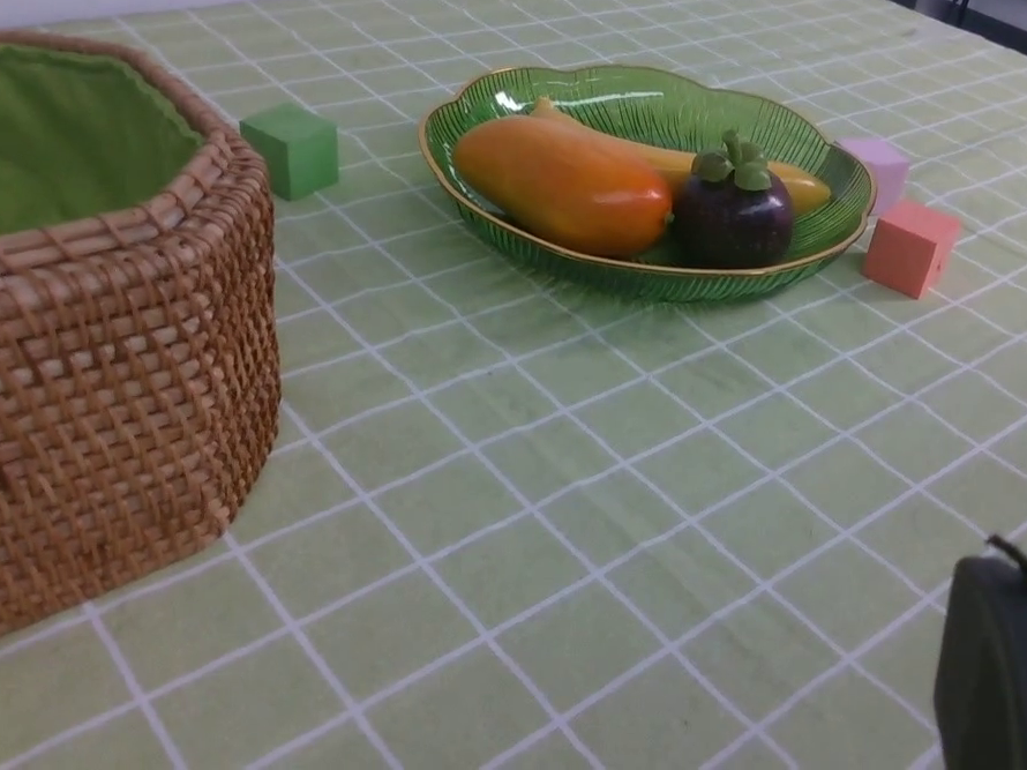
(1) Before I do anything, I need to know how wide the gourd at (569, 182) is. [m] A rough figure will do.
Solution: 0.06
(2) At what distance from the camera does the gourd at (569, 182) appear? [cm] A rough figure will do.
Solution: 53
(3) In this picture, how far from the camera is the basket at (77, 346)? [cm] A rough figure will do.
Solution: 29
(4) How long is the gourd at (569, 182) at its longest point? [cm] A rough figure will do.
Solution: 13
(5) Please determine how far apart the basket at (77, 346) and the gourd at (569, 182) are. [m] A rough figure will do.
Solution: 0.29
